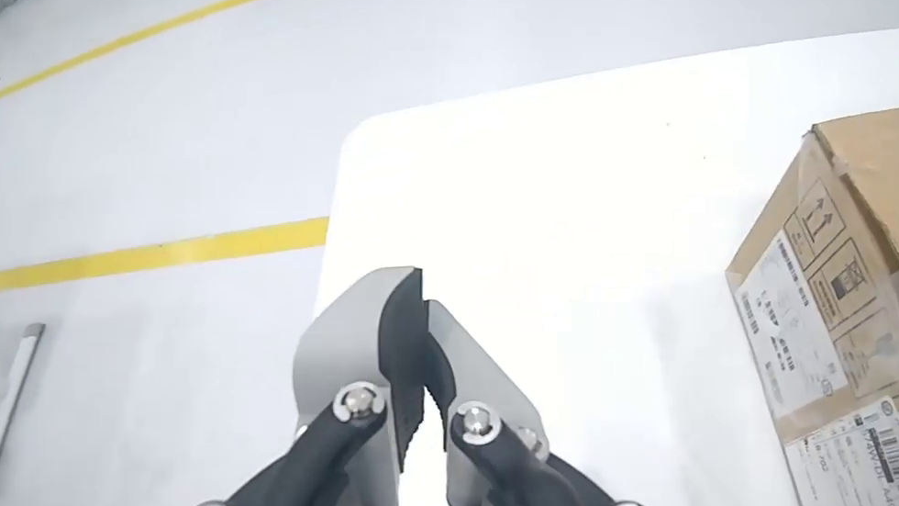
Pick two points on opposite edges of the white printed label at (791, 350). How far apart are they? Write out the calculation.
Physical size ≈ 9.7 cm
Edges: (757, 262), (812, 401)
Size in pixels = √((812 − 757)² + (401 − 262)²) = 149 px
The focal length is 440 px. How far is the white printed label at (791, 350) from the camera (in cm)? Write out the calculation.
Depth = focal length × physical size / size in pixels = 440 × 9.7 / 149 = 28.6 cm
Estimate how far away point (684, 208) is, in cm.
39.5
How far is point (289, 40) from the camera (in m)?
1.757
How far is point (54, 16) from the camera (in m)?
2.602
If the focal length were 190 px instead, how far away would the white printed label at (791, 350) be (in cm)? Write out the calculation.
Depth = focal length × physical size / size in pixels = 190 × 9.7 / 149 = 12.4 cm
